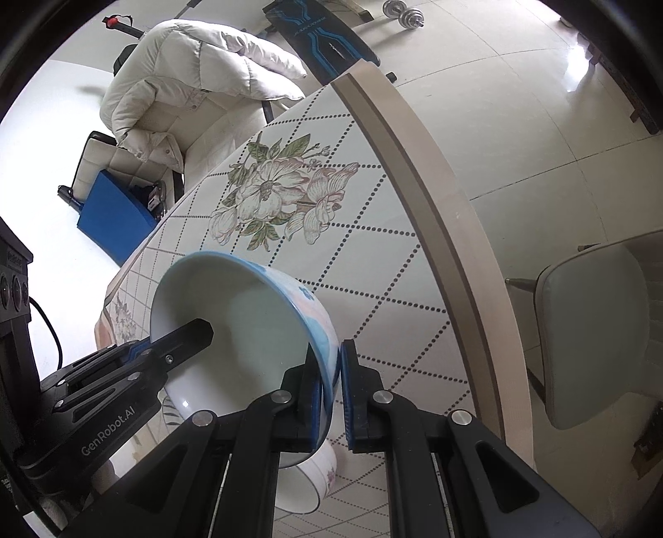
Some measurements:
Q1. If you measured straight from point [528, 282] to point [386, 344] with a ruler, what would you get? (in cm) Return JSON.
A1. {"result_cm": 51.6}

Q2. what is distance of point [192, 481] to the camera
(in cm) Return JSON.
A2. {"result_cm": 4.1}

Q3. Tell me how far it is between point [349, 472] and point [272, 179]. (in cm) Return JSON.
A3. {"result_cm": 33.6}

